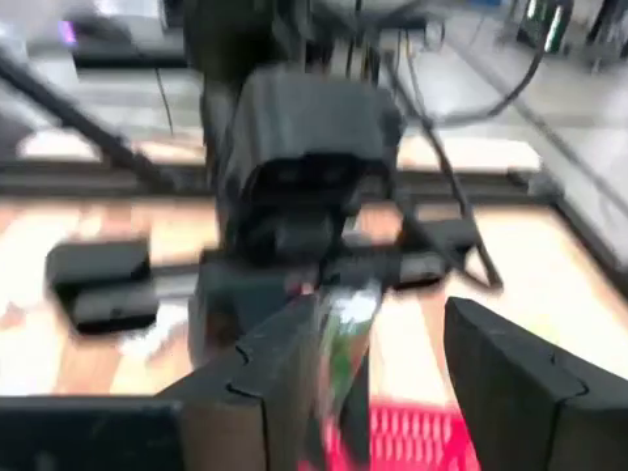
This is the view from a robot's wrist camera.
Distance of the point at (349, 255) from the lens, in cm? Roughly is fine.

Maybe 18 centimetres.

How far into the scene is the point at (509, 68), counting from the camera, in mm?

3881 millimetres or so.

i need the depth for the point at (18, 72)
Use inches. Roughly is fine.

Its depth is about 17 inches.

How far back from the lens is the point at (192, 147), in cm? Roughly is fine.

63 centimetres from the camera.

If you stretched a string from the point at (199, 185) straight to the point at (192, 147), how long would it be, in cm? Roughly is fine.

13 centimetres

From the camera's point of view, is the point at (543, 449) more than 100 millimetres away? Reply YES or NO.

NO

